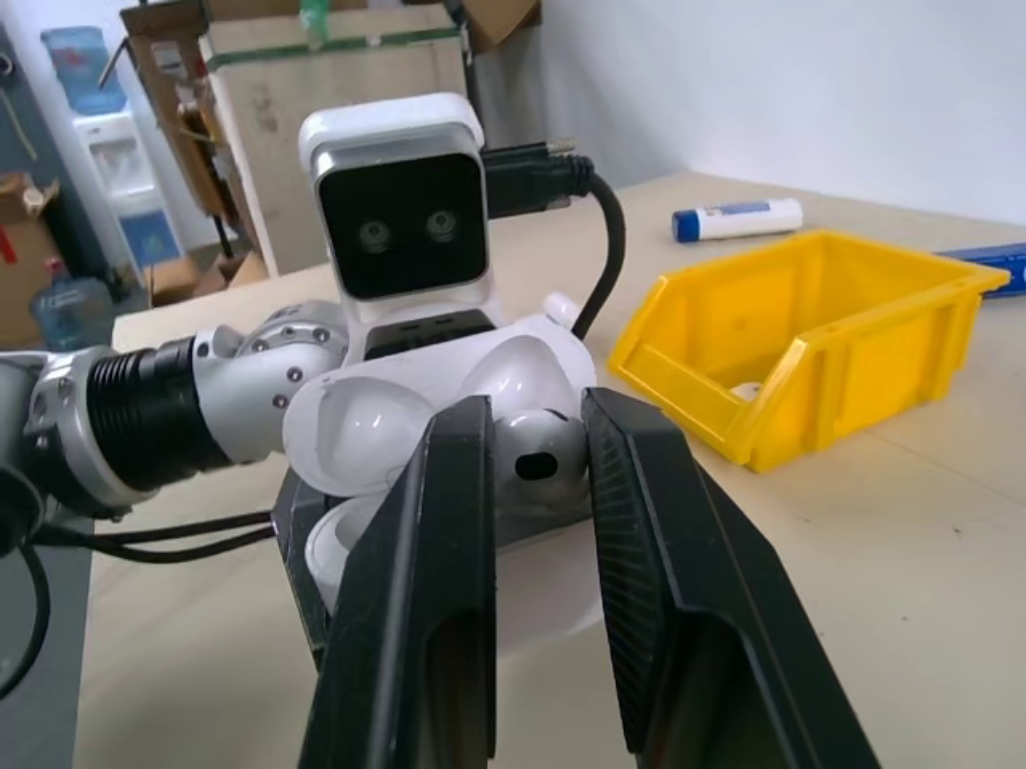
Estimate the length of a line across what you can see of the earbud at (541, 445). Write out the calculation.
Actual span ≈ 1.5 cm
Opposite edges: (541, 409), (541, 505)
Apparent span = 505 - 409 = 96 px
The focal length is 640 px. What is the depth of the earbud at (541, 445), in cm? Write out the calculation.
Depth = focal length · actual span / apparent span = 640 · 1.5 / 96 = 10.0 cm
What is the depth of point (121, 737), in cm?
23.6
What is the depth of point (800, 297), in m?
0.427
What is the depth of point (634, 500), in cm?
6.8
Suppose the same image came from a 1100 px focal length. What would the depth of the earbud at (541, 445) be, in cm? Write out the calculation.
Depth = focal length · actual span / apparent span = 1100 · 1.5 / 96 = 17.2 cm
